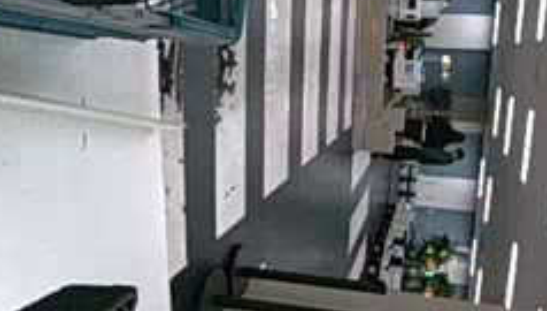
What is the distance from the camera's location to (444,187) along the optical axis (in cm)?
1150.8

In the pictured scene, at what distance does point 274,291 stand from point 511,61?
337.08 inches

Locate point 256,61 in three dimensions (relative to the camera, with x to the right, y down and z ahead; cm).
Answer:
(-9.6, -57.4, 304.4)

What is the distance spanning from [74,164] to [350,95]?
581.1 centimetres

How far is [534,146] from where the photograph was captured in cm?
748.1

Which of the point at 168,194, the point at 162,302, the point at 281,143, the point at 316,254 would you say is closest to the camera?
the point at 162,302

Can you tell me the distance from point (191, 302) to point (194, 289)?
0.221ft

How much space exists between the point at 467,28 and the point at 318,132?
795.1cm

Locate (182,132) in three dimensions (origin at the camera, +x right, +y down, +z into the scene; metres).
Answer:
(-0.395, -0.104, 2.266)

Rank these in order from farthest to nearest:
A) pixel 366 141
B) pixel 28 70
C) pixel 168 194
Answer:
pixel 366 141 > pixel 168 194 > pixel 28 70

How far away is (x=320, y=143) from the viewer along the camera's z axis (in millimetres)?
4808

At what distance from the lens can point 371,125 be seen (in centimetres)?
668.9

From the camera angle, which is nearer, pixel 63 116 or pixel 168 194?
pixel 63 116

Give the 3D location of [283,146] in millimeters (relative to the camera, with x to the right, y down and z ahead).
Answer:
(86, -70, 3677)

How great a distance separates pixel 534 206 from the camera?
7.125 meters

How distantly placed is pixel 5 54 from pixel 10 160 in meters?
0.086

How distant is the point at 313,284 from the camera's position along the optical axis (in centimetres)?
285.5

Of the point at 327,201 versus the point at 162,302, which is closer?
the point at 162,302

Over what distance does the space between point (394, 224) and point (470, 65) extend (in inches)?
157.18

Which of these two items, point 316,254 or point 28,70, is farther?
point 316,254

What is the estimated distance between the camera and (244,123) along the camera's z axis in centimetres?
293.9

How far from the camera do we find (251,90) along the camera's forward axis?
300.3 cm

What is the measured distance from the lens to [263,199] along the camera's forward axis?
11.089ft
